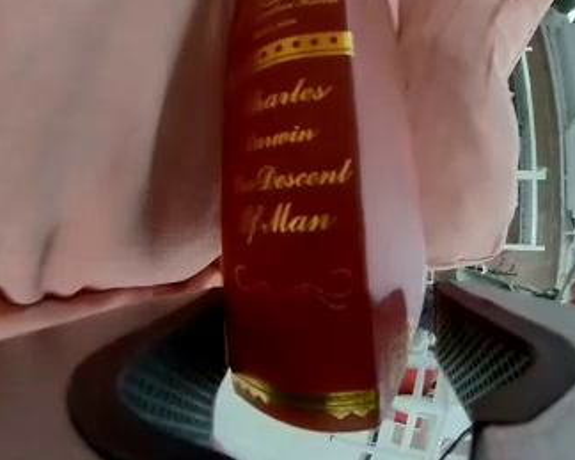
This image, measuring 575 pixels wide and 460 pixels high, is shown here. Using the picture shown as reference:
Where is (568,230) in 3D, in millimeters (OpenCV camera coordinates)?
(3942, 268, 2664)

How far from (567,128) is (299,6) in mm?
4945

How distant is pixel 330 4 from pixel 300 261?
0.07 metres

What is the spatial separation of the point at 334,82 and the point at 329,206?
3.3cm

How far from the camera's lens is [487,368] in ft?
0.20

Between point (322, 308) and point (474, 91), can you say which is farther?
point (474, 91)

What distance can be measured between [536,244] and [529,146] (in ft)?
4.46

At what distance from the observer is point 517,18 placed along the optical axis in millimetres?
208

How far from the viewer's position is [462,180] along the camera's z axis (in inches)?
9.20

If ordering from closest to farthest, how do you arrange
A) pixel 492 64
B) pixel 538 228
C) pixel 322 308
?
pixel 322 308
pixel 492 64
pixel 538 228

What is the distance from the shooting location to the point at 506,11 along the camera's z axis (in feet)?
0.66

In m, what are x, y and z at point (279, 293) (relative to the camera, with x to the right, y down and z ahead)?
(-0.002, 0.016, 0.069)

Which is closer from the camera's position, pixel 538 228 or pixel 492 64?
pixel 492 64

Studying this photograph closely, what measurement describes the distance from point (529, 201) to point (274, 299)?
419.2cm

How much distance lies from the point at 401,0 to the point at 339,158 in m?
0.34

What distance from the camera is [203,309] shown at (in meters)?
0.08

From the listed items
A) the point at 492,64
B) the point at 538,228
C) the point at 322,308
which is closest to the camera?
the point at 322,308

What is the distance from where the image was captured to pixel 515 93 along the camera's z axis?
2.76 meters

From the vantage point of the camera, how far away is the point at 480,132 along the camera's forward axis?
0.22 m

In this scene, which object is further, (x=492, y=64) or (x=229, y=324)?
(x=492, y=64)

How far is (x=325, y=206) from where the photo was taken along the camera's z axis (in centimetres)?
6.4

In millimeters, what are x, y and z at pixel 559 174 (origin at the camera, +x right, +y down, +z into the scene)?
(4000, -575, 2722)

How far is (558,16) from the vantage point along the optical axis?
2.00 meters
